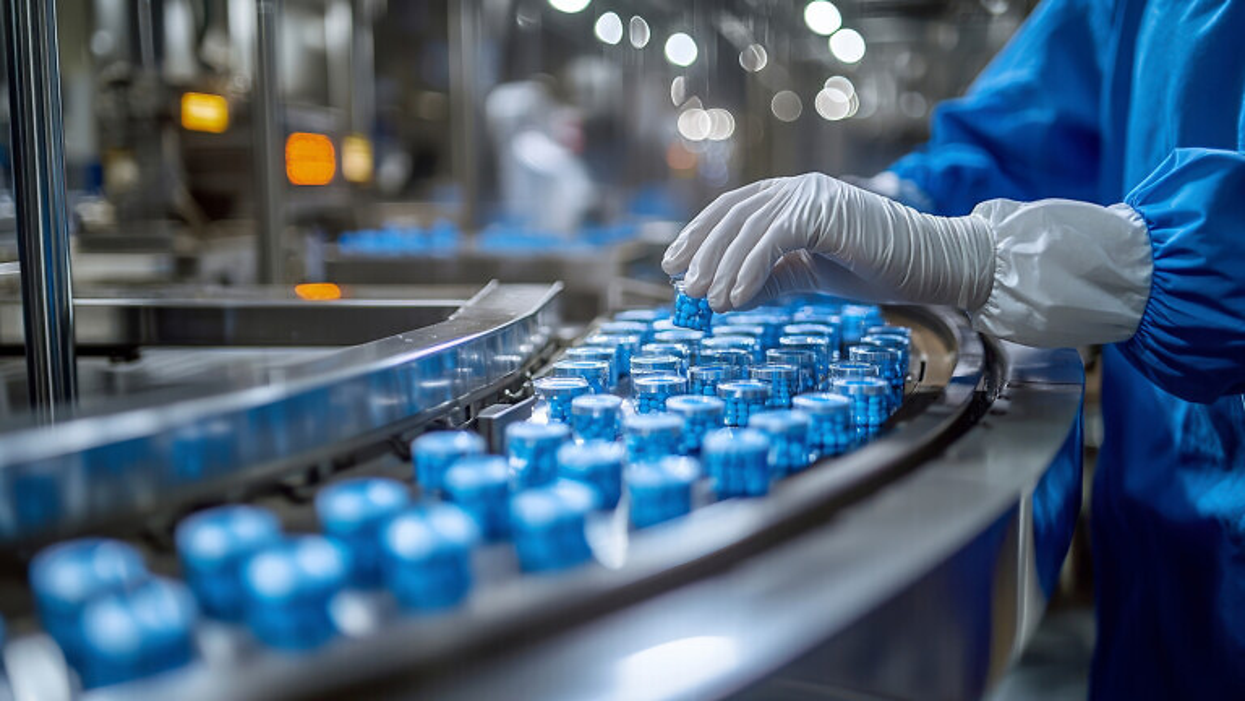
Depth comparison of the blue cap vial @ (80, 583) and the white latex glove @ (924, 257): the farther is the white latex glove.
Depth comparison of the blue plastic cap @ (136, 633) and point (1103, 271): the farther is point (1103, 271).
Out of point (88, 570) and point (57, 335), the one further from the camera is point (57, 335).
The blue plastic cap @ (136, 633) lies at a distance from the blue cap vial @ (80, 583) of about 3.5 cm.
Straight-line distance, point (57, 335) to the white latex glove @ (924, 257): 44.6 cm.
